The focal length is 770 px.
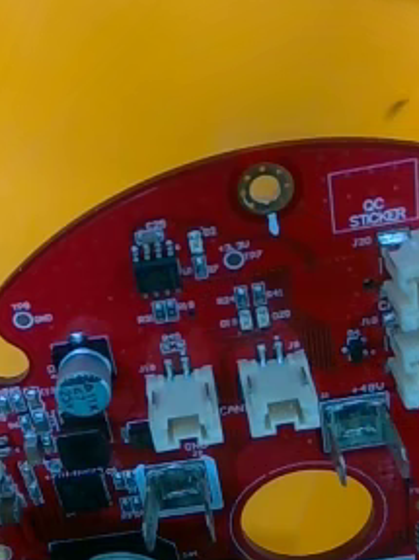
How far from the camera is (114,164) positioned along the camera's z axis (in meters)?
0.227

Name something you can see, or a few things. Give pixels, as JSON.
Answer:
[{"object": "round red circuit board", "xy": [260, 260]}]

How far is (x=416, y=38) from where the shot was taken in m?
0.230

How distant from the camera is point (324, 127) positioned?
0.237 metres

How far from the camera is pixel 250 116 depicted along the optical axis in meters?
0.230

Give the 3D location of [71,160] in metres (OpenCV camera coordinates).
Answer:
(-0.041, -0.035, 0.224)

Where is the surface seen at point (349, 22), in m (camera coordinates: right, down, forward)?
(0.041, -0.075, 0.223)

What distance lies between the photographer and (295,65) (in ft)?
0.739

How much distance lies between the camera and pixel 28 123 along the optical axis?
0.215 m

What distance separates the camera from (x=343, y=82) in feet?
0.759

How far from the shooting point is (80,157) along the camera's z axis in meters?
0.224
